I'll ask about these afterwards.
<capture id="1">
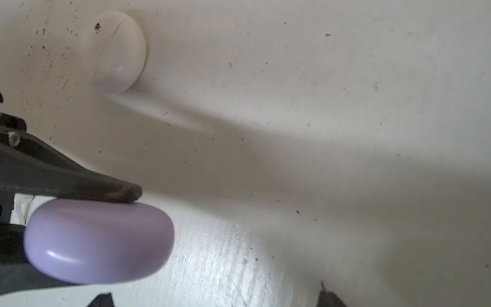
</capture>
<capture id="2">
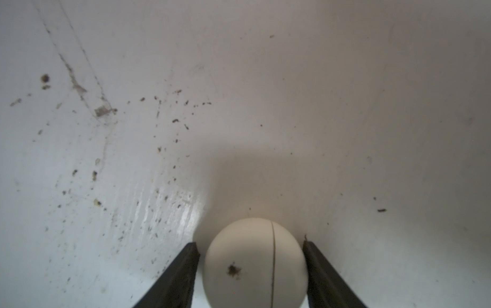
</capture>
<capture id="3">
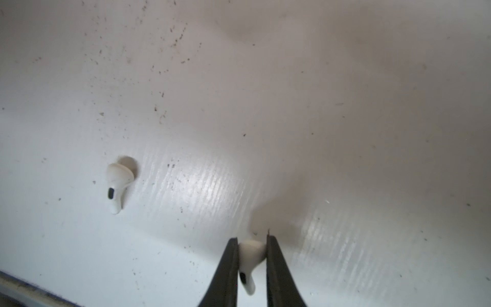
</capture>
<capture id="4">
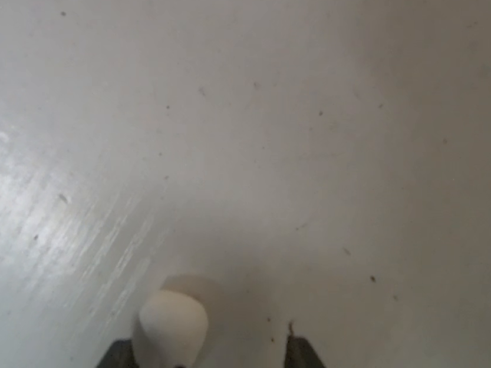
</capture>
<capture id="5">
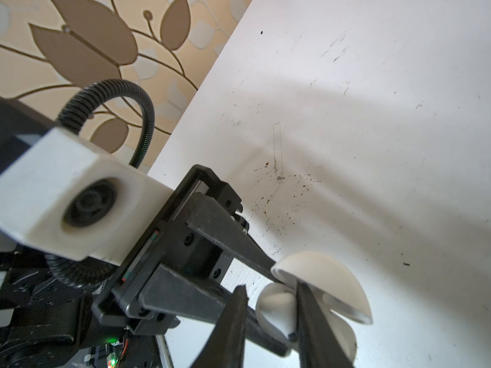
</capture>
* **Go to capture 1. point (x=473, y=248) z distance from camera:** 0.115 m.
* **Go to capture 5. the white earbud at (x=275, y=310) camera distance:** 0.089 m.
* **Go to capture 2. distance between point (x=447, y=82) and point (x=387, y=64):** 0.032 m.
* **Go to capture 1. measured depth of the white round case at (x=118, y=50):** 0.164 m.
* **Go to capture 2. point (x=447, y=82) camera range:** 0.085 m.
